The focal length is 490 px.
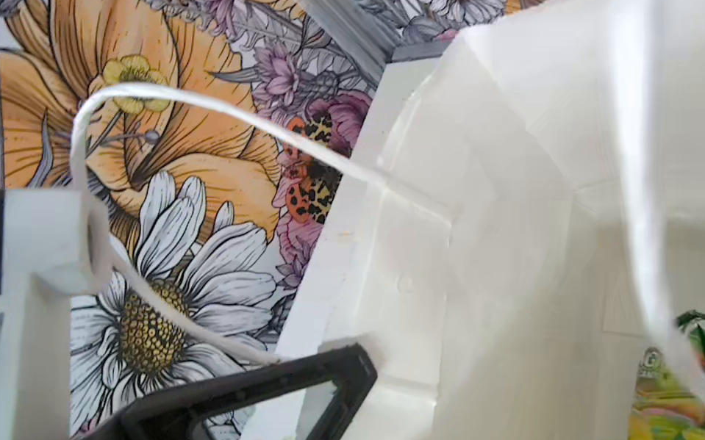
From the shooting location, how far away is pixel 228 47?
0.651 meters

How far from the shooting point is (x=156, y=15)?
59.9cm

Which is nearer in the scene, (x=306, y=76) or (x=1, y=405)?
(x=1, y=405)

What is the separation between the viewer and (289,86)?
0.708 metres

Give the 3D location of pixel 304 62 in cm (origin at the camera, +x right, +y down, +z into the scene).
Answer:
(-5.9, -20.1, 71.8)

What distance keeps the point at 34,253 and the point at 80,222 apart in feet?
0.048

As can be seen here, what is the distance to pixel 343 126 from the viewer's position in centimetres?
77.2

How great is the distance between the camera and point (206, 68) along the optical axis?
0.638 m

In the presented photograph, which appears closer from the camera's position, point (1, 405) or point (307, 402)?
point (1, 405)

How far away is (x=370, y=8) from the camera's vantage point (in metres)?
0.719

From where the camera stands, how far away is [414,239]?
0.680 ft

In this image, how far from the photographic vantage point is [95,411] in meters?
0.597

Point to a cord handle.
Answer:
[642,160]

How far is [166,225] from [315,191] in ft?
0.688

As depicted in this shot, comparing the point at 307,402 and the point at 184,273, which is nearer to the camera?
the point at 307,402

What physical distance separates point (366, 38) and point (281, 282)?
355 mm

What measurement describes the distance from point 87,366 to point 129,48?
12.72 inches

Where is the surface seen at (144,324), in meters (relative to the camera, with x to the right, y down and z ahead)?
(-0.233, 0.115, 0.620)
